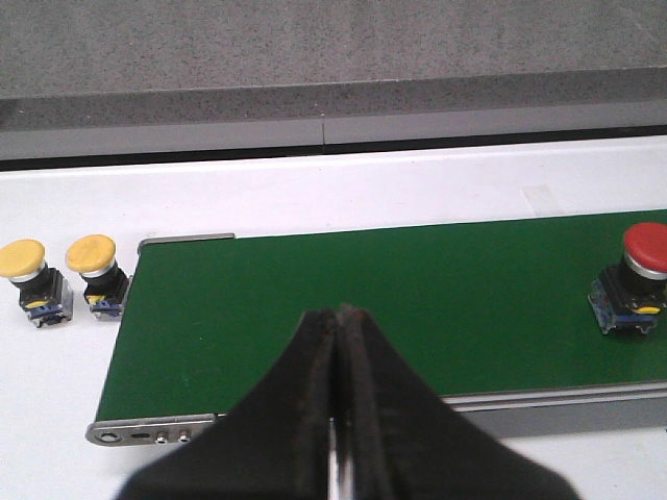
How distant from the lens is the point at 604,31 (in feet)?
1.934

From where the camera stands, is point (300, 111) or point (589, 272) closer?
point (589, 272)

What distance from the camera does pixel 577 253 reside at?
397mm

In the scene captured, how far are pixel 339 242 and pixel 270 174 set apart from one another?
19.7 centimetres

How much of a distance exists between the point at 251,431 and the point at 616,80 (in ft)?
1.949

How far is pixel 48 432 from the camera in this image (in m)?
0.381

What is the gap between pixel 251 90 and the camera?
0.534m

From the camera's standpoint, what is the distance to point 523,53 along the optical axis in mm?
561

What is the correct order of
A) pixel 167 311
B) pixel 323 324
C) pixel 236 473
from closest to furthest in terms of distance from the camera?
pixel 236 473 < pixel 323 324 < pixel 167 311

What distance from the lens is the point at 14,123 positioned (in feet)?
1.821

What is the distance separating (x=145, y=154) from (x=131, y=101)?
0.257ft

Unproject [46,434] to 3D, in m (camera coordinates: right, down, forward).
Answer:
(-0.212, 0.153, 0.380)

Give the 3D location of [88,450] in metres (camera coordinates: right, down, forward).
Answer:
(-0.177, 0.161, 0.371)

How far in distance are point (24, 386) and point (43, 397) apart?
0.066 ft

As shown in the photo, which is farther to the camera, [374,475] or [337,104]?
[337,104]

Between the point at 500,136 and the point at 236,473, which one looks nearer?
the point at 236,473

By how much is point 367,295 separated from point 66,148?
41.5 cm

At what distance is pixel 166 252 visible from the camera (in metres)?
0.413

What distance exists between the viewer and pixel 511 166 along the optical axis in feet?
1.893

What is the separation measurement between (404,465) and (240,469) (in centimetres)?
2.0

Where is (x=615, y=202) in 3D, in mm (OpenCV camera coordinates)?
(289, -25, 531)

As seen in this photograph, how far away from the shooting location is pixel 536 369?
33.0cm

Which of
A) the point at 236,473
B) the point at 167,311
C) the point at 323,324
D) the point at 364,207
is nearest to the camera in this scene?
the point at 236,473
